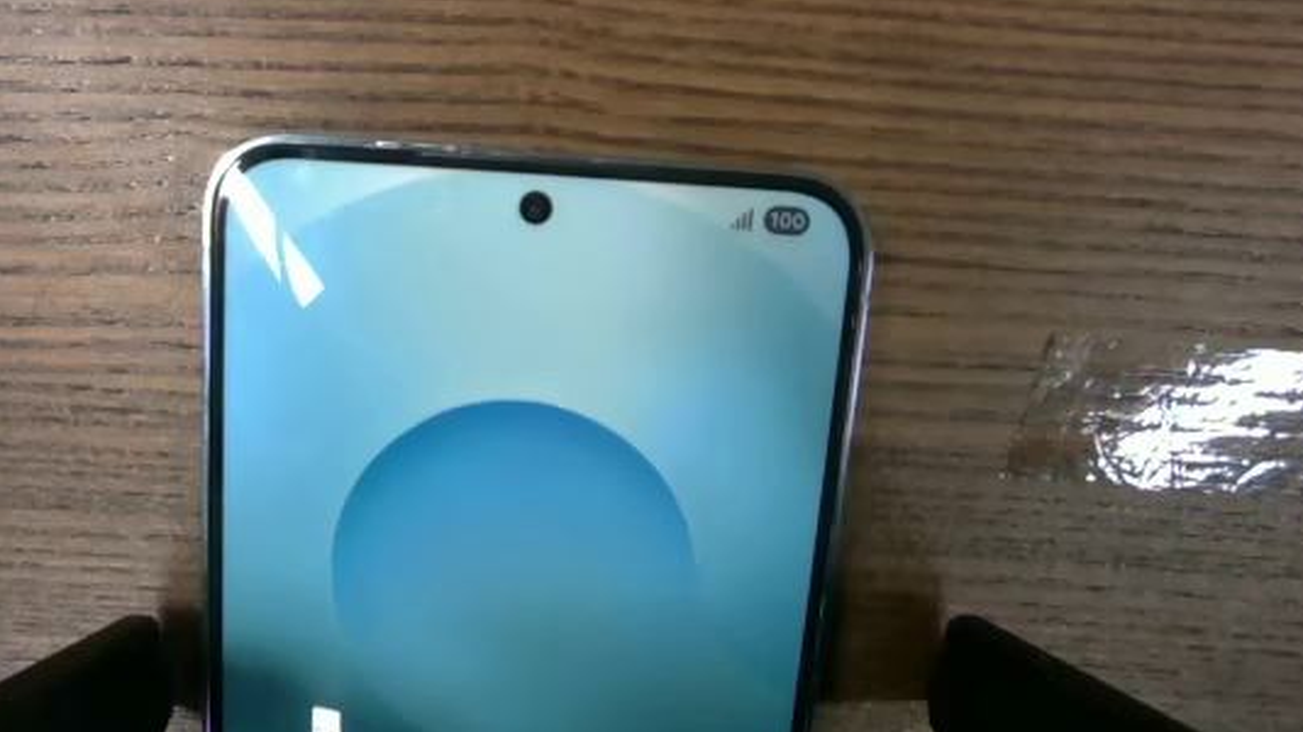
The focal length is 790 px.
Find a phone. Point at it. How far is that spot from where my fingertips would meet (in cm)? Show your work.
Where the fingertips would meet: pixel (552, 659), depth: about 9.5 cm
Phone: pixel (535, 342), depth: about 8.8 cm
Forward = object depth - fingertip depth = 8.8 - 9.5 = -0.7 cm
Right of the fingertips: about -0.2 cm
Down from the fingertips: about -3.8 cm
Straight-line distance = sqrt(forward^2 + right^2 + down^2) = sqrt((-0.7)^2 + (-0.2)^2 + (-3.8)^2) = 3.9 cm
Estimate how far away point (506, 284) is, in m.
0.09
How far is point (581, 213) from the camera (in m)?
0.09
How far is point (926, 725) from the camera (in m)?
0.10
